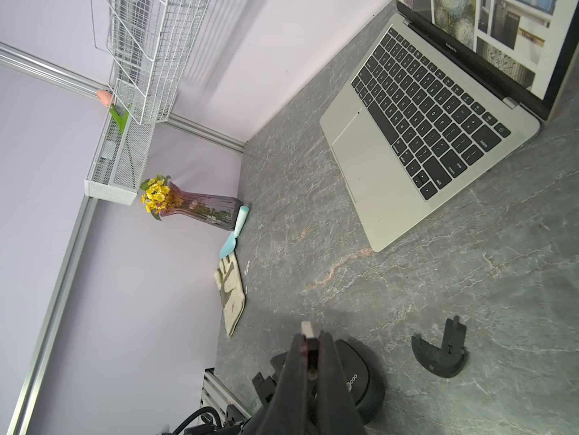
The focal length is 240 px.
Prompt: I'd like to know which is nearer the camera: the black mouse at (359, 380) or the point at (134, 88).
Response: The black mouse at (359, 380) is closer.

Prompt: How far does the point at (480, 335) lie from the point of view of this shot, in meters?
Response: 0.221 m from the camera.

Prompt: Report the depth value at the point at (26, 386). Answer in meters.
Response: 0.578 m or so.

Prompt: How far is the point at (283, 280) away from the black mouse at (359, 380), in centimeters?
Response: I get 25.7 cm.

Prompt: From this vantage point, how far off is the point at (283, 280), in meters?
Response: About 0.520 m from the camera.

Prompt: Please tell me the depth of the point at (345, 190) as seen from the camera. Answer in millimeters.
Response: Approximately 412 mm.

